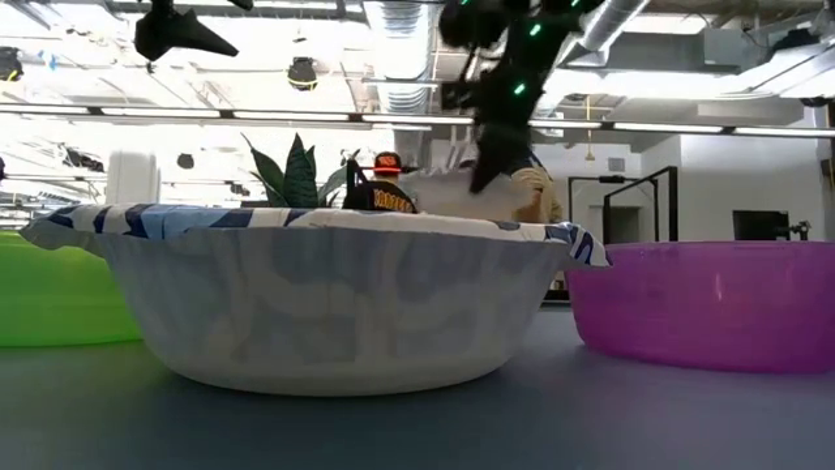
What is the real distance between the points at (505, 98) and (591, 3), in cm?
14.1
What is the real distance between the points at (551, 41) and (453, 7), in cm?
11.2
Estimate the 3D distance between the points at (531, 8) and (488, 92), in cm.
13.0
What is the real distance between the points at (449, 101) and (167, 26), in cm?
32.4
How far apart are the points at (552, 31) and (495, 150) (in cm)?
13.8
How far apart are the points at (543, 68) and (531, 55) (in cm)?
2.1
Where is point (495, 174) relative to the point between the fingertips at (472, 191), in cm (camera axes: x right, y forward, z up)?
2.3, -2.9, 1.7
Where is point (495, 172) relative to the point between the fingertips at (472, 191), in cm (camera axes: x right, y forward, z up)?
2.3, -3.0, 1.9
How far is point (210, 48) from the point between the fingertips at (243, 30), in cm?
4.5
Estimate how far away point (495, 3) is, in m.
0.451
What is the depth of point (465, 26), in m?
0.464
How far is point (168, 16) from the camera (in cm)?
47.7
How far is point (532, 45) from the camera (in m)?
0.441
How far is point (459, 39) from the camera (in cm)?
48.1
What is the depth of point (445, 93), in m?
0.457
